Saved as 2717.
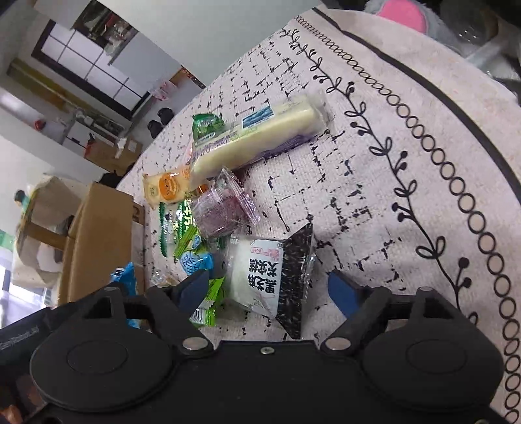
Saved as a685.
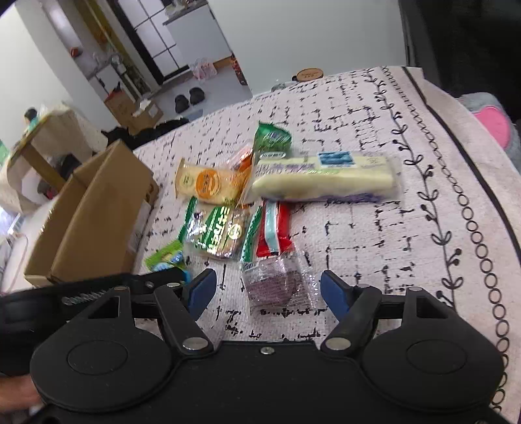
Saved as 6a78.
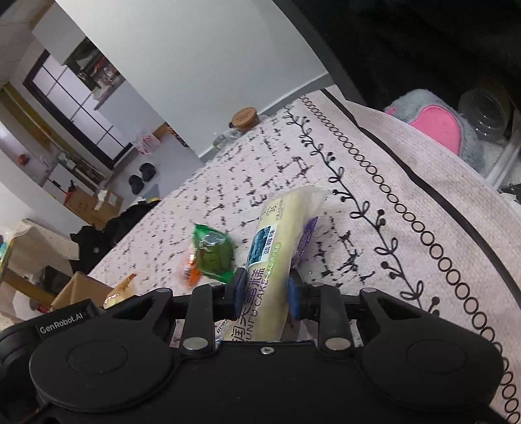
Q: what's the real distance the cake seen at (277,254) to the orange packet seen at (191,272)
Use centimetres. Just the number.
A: 14.5
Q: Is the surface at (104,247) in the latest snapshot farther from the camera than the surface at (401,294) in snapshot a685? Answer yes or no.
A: yes
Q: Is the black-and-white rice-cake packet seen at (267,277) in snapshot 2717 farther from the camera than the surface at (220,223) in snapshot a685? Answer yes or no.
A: no
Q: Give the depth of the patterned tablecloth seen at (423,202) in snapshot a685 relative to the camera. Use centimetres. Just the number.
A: 16.1
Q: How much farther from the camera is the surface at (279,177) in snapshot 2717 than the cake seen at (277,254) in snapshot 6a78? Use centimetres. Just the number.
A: 5.8
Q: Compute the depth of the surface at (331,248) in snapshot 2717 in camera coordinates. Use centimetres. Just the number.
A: 14.2
